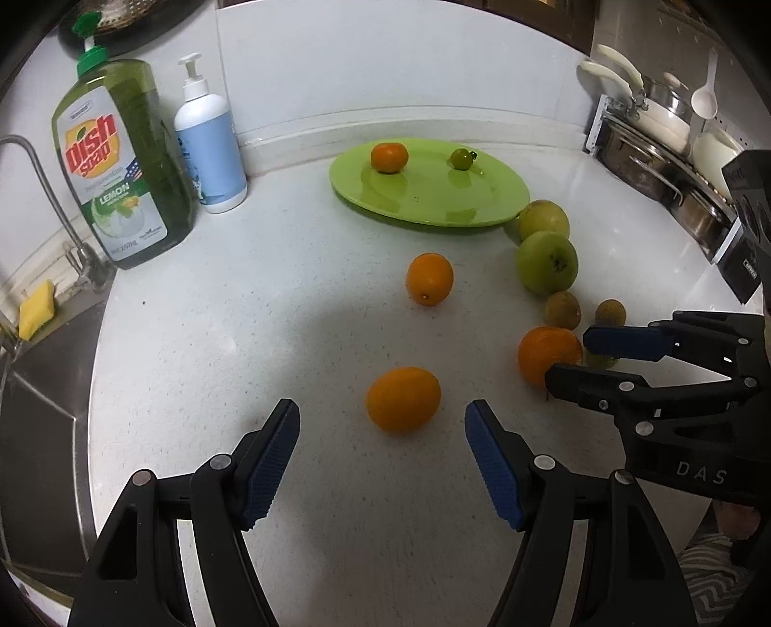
Query: If the camera photo were rotated 360 degrees, which side of the small orange at (429, 273) would the green dish-soap bottle at (143, 199) appear on: right or left?
Result: Left
Query: Copying the photo's arrangement of the green dish-soap bottle at (143, 199) and the small orange at (429, 273) onto a shelf, which side would the green dish-soap bottle at (143, 199) occupy, right or left?
Result: Left
